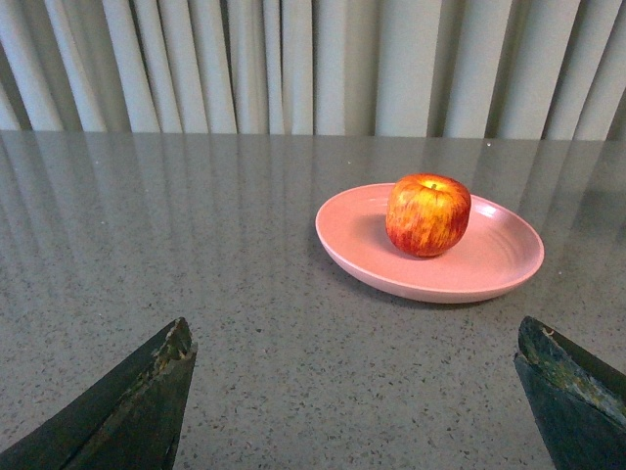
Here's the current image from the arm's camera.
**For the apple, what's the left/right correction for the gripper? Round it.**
0.08 meters right

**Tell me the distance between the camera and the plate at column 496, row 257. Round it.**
0.35 meters

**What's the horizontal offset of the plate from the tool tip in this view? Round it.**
0.16 meters right

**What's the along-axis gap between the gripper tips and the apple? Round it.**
0.20 meters

